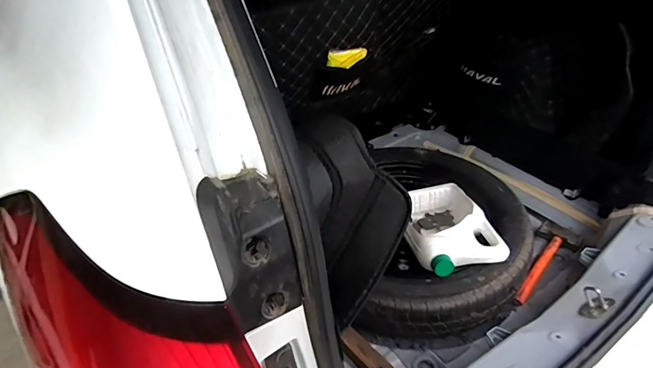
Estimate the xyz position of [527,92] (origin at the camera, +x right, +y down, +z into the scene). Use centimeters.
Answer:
(65.4, -29.7, 130.2)

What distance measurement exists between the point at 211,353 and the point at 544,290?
3.423ft

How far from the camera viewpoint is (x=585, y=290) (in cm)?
81.2

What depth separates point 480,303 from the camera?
0.903 meters

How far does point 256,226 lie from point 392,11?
1064mm

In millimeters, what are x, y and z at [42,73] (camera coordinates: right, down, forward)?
(-357, -139, 503)

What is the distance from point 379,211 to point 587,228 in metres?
0.880

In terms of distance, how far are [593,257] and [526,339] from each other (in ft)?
1.117

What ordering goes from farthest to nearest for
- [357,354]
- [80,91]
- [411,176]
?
[411,176] → [357,354] → [80,91]

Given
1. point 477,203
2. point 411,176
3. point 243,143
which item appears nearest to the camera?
point 243,143

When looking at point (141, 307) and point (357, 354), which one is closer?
point (141, 307)

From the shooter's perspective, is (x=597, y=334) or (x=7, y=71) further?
(x=597, y=334)

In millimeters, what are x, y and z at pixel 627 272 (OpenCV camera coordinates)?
(637, 188, 848)

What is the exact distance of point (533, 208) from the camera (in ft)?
4.281

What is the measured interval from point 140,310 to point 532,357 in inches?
27.60

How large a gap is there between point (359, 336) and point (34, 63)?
2.608 feet

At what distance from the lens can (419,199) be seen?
1178 millimetres

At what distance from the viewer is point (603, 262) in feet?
2.985

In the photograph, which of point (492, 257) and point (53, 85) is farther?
point (492, 257)

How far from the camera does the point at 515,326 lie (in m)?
1.006

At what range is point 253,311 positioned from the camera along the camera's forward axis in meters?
0.387

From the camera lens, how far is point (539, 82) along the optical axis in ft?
4.166

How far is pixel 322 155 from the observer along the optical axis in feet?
2.124
